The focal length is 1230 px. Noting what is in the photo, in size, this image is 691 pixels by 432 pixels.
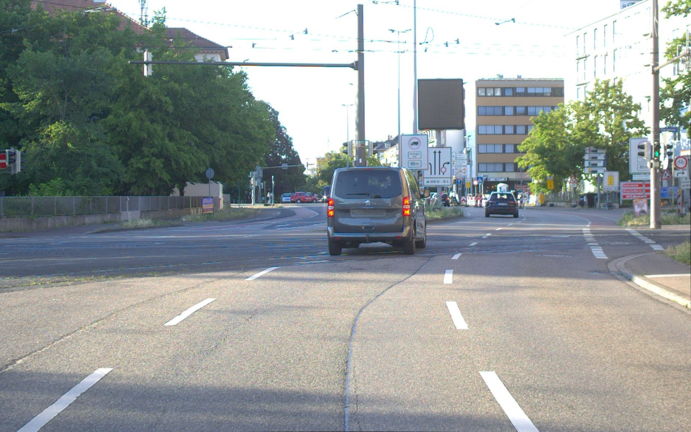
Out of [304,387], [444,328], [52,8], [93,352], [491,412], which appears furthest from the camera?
[52,8]

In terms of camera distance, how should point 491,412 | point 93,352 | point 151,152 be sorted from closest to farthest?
point 491,412 < point 93,352 < point 151,152

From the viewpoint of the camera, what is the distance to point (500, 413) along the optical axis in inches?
318

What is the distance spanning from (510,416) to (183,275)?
38.5 feet

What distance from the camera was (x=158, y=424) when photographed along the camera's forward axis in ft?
25.3

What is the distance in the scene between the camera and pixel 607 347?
37.2ft

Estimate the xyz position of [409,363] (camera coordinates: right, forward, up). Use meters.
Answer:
(0.55, 10.25, -1.26)

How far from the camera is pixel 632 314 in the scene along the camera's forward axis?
14.3 m

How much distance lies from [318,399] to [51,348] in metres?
3.40

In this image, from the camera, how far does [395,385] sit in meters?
9.17

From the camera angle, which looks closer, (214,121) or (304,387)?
(304,387)

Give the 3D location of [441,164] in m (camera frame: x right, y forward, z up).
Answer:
(5.00, 62.92, 2.38)

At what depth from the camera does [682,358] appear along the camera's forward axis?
35.3 feet

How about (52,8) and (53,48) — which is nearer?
(53,48)

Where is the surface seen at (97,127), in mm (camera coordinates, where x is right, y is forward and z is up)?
(-12183, 61065, 4109)

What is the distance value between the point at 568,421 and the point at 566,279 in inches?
456

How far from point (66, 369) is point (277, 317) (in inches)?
162

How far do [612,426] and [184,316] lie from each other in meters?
6.64

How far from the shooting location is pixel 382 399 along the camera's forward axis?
869 cm

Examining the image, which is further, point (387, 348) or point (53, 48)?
point (53, 48)

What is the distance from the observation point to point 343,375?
31.5ft

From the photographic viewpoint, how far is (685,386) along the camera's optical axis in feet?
30.3

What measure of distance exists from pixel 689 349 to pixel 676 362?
88 centimetres
